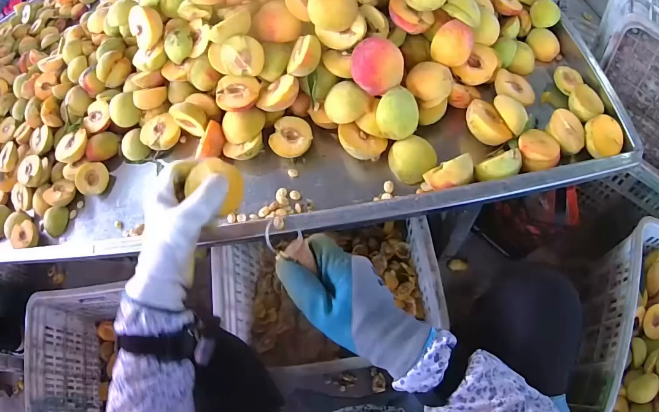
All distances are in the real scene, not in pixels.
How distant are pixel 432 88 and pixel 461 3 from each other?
123mm

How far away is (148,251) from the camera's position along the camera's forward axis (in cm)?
33.2

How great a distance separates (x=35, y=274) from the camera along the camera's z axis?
3.234ft

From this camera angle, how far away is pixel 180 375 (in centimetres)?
32.5

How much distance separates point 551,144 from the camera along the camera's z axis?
41.7cm

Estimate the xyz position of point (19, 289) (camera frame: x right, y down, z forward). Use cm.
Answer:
(-97.6, 29.1, 88.3)

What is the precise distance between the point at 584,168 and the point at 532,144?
7.8 centimetres

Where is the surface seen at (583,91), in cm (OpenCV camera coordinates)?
(37.9, -15.7, 44.1)

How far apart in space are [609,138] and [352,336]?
0.424 meters

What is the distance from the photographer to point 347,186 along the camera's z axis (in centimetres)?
49.7

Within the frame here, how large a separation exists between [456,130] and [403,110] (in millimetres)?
105

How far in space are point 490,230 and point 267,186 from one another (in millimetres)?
520

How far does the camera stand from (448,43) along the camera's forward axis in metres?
0.430

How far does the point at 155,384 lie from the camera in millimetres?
297

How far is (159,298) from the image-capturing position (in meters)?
0.327

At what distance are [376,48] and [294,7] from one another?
0.409ft

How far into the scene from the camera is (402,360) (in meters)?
0.307

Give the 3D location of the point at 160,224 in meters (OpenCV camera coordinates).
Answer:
(-0.160, 0.019, 0.334)
